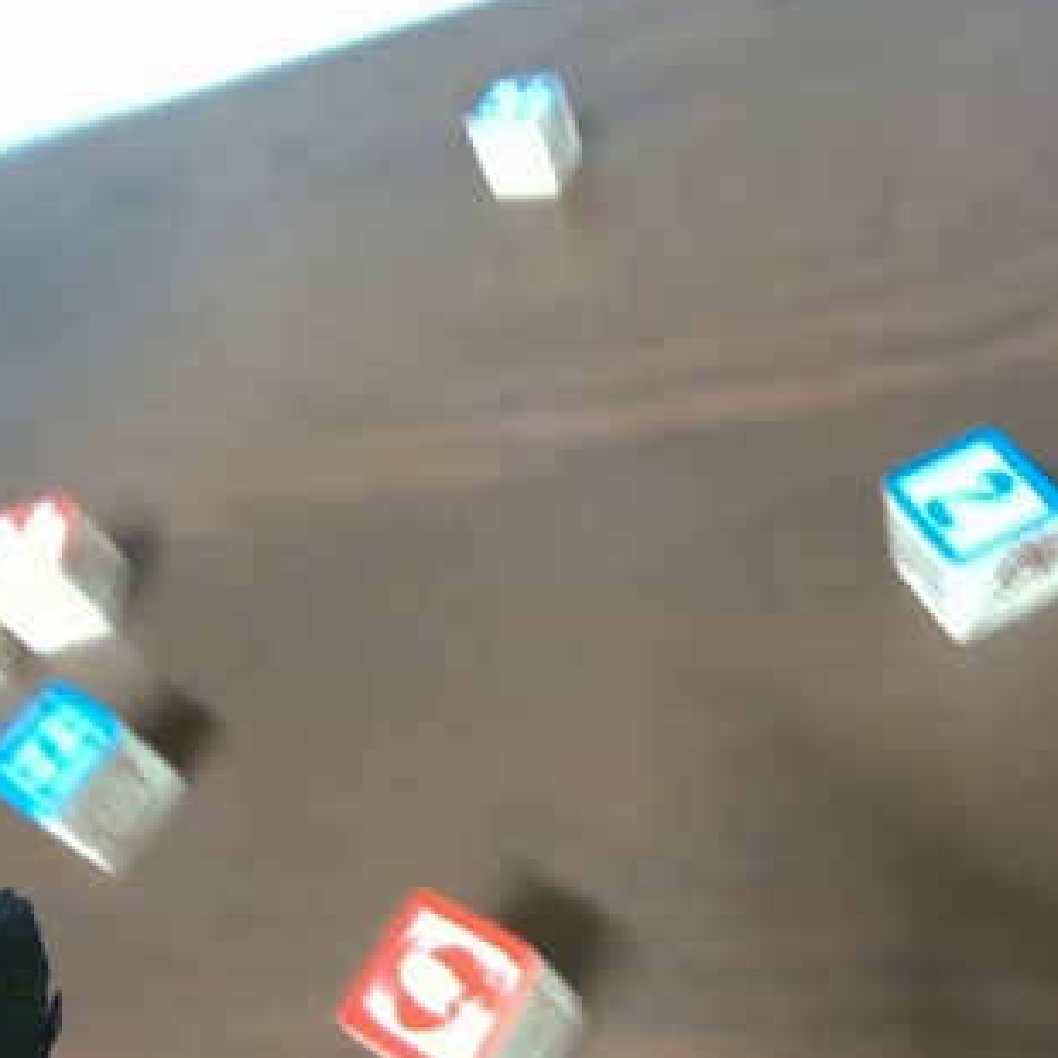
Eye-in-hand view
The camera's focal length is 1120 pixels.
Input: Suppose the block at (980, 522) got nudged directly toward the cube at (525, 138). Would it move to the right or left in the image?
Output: left
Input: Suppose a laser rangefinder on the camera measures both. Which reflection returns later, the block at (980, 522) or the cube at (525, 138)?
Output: the cube
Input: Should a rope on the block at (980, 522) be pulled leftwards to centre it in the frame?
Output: yes
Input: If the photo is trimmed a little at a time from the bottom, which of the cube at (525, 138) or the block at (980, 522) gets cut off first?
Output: the block
